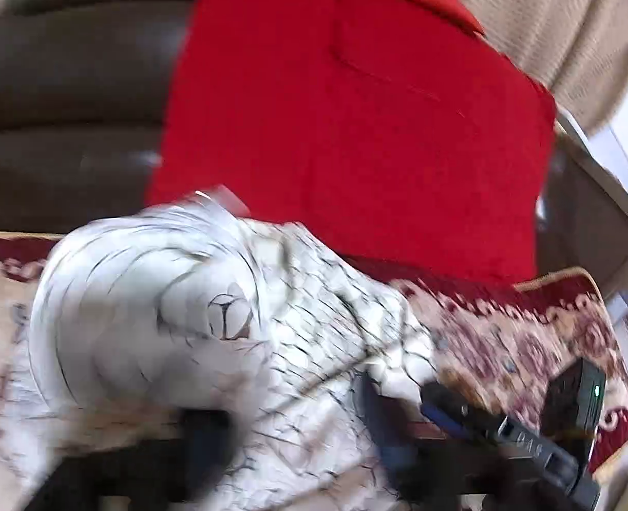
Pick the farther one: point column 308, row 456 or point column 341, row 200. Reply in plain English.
Comparing how far point column 308, row 456 and point column 341, row 200 are from the camera, the farther is point column 341, row 200.
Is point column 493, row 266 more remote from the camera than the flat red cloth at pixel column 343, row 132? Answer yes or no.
yes
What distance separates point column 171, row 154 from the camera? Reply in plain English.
The camera's distance to point column 171, row 154 comes out to 0.406 metres.
